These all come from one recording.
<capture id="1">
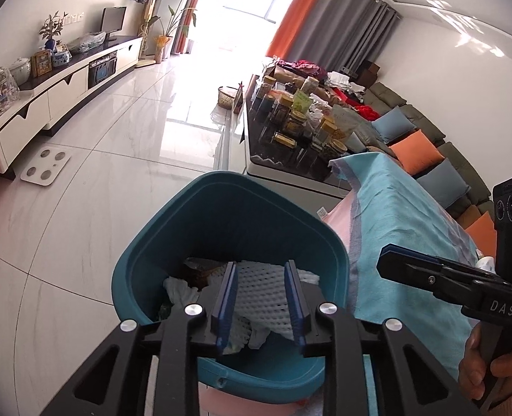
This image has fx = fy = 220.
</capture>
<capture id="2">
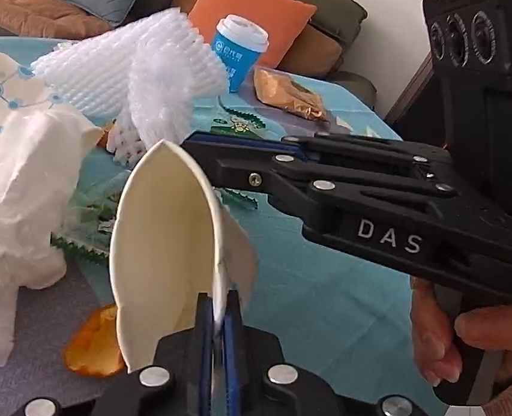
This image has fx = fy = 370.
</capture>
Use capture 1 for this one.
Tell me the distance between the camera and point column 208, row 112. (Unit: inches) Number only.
67.8
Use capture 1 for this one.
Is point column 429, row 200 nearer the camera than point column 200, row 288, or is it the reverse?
point column 200, row 288
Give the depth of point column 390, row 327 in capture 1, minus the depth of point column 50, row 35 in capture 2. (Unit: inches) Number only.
-36.3
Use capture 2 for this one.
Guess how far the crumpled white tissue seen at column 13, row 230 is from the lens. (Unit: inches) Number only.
4.5
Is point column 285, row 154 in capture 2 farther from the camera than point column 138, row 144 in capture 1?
Nope
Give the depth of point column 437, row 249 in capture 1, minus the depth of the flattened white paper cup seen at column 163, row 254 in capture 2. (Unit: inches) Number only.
4.6
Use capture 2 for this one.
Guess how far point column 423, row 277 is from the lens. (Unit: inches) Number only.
3.9
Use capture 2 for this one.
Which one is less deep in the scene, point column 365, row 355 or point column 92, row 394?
point column 92, row 394
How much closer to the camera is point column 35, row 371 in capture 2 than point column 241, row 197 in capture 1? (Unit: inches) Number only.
5.4
